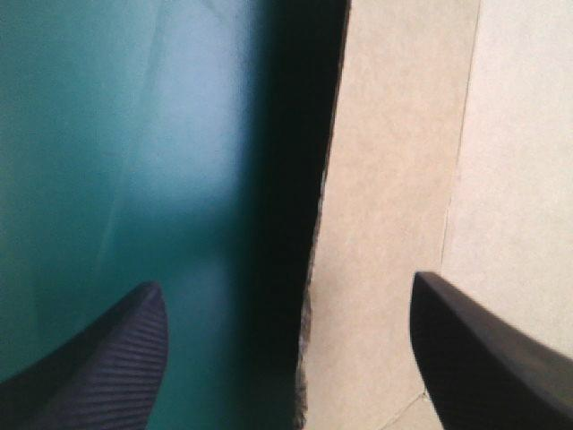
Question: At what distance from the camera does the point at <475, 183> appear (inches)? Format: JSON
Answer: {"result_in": 8.5}

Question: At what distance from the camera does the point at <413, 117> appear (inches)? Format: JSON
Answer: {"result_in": 6.5}

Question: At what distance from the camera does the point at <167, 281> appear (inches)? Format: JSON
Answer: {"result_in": 6.1}

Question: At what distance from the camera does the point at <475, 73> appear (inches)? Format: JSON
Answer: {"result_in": 8.1}

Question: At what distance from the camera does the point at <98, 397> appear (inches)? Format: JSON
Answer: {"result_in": 3.1}

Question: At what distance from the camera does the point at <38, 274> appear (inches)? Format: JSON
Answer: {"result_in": 5.4}

